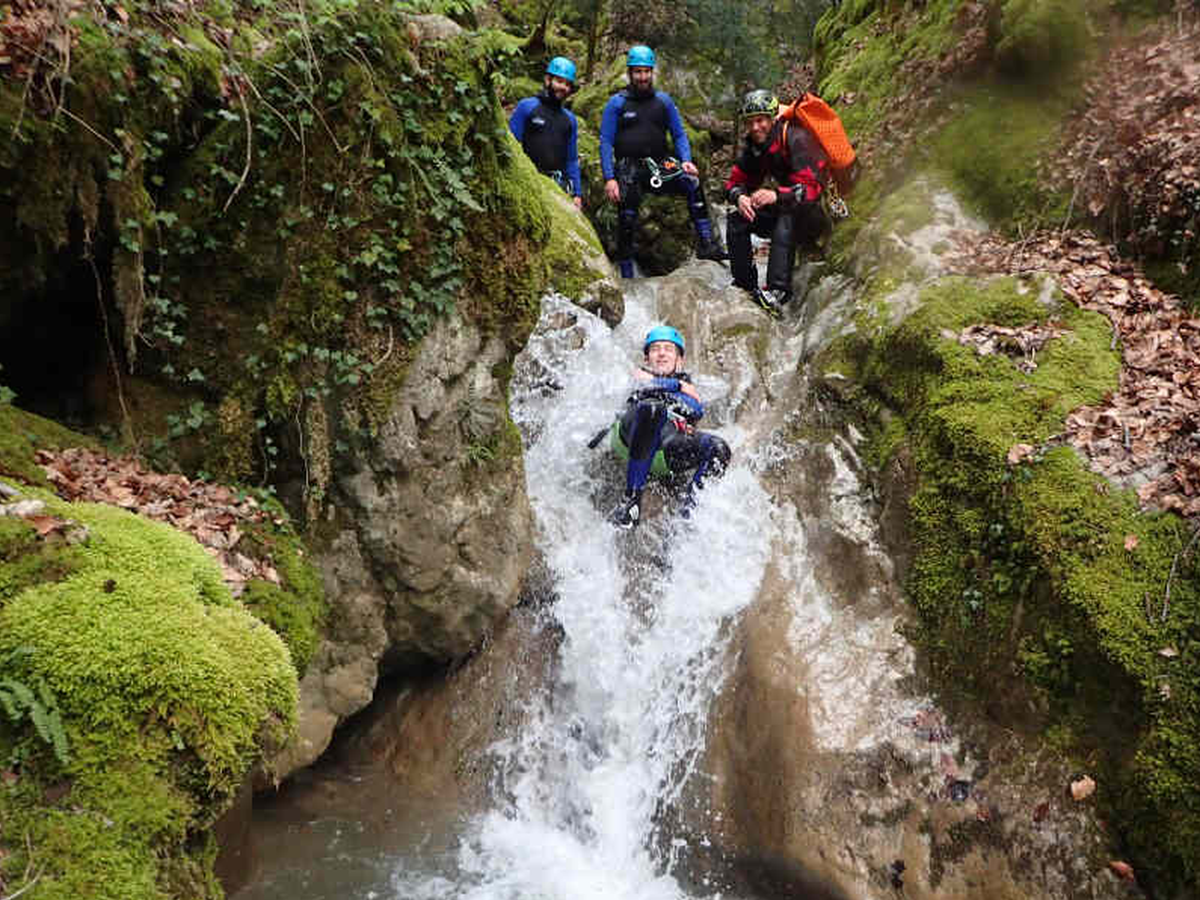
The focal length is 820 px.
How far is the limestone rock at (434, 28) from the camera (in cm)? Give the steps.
Opposite edges: (408, 29), (464, 29)
Real span ≈ 37.9 cm
Span in pixels = 464 - 408 = 56 px
Depth = focal length * real span / span in pixels = 820 * 37.9 / 56 = 555.0 cm
